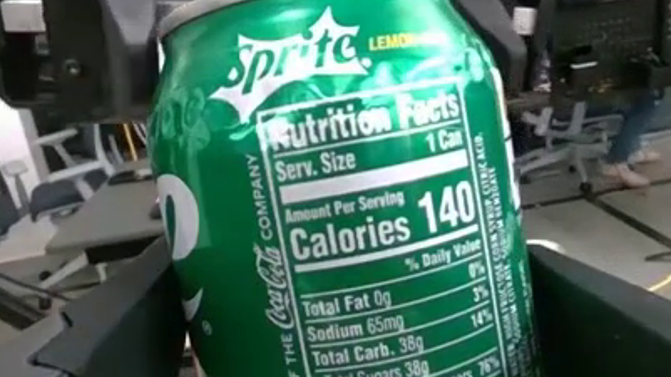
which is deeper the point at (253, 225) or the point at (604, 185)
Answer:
The point at (604, 185), it's more distant.
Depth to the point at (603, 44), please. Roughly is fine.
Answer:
Depth: 2123 mm.
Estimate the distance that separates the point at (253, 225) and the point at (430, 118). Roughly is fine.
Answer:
Around 29 mm.
